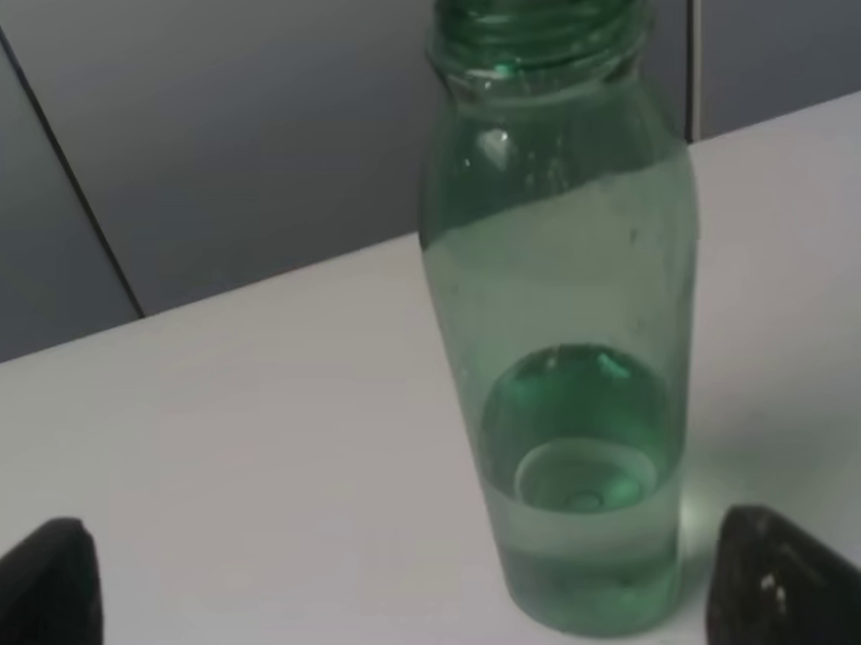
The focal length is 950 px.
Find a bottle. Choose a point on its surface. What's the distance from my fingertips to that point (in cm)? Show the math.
Where the fingertips would meet: at (394, 551), depth ~ 12.4 cm
Bottle: at (559, 212), depth ~ 19.1 cm
Ahead = object depth - fingertip depth = 19.1 - 12.4 = 6.7 cm
Right of the fingertips ~ 3.5 cm
Down from the fingertips ~ -5.2 cm
Total distance = sqrt(ahead**2 + right**2 + down**2) = sqrt(6.7**2 + 3.5**2 + (-5.2)**2) = 9.2 cm
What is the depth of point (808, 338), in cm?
36.5
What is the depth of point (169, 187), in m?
0.57
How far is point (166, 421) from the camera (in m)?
0.40
